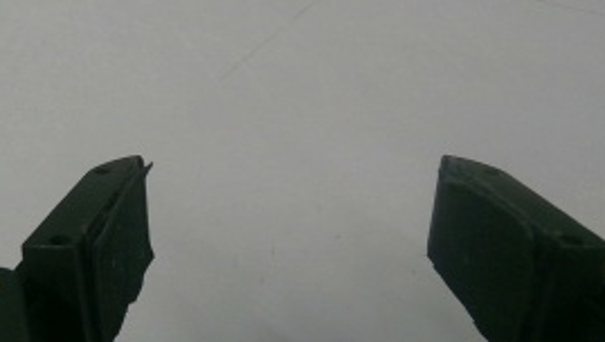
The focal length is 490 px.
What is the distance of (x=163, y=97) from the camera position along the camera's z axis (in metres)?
0.210

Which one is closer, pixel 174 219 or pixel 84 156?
pixel 174 219

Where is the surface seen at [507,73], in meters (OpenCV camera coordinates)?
(0.086, -0.042, 0.218)

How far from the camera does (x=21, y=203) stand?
170mm

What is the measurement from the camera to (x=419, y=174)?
178 mm

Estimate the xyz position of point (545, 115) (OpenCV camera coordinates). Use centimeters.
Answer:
(9.3, -2.1, 19.9)

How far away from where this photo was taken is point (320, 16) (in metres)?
0.251

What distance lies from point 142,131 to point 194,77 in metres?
0.039

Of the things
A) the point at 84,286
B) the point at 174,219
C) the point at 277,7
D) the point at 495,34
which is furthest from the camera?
the point at 277,7

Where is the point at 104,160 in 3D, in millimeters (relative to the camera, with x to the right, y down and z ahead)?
(-77, -4, 184)

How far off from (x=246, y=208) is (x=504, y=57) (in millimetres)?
137

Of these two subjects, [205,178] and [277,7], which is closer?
[205,178]

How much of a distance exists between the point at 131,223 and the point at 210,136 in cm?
10.9

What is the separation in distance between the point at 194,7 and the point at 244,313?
18.2cm

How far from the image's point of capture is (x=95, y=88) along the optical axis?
0.215 meters

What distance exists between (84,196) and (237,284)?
0.077 m

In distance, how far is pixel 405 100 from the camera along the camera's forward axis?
8.13 inches

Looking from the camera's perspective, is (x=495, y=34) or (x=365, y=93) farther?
(x=495, y=34)

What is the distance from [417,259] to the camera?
6.05 inches

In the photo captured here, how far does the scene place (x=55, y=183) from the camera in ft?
0.578

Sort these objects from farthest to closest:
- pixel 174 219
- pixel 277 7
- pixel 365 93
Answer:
1. pixel 277 7
2. pixel 365 93
3. pixel 174 219

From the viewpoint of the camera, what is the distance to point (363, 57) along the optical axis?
0.227m

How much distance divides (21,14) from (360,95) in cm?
19.8
